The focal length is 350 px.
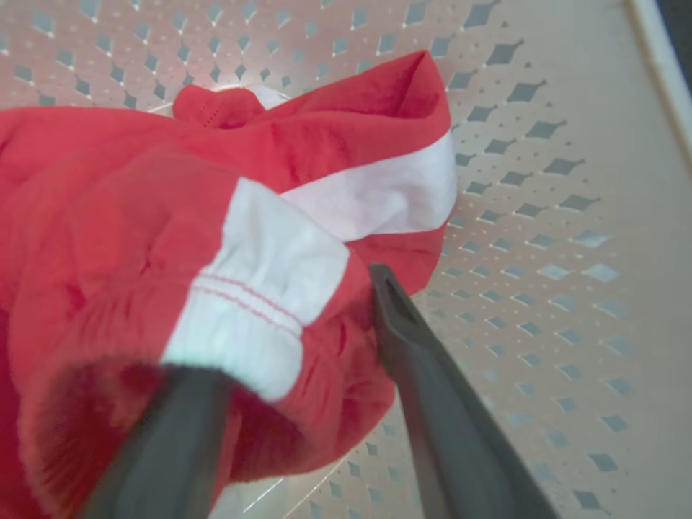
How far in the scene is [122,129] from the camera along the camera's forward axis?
12.5 cm

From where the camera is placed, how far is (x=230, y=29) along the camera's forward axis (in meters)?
0.122

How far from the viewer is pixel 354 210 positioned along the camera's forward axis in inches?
5.48

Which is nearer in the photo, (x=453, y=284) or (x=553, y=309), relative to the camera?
(x=553, y=309)

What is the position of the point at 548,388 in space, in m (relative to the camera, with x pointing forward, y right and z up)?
(0.132, 0.073, -0.047)

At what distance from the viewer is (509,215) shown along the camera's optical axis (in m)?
0.122

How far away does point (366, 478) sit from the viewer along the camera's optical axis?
0.526 feet

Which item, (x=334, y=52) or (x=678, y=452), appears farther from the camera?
(x=334, y=52)

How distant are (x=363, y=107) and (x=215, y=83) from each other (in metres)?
0.071

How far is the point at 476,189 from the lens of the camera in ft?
0.414

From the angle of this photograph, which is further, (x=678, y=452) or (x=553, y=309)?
(x=553, y=309)

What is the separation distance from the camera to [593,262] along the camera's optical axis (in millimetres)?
109

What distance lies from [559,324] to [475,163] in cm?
6.3

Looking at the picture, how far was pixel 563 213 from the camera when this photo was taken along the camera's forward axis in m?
0.108

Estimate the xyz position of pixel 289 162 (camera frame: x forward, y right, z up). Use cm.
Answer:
(13.6, -2.2, 3.8)

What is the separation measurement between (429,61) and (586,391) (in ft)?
0.392

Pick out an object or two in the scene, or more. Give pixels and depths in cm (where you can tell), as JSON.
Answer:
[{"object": "clothing", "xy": [45, 215]}, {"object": "basket wall", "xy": [513, 215], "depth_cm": 12.1}]

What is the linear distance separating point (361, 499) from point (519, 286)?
113mm
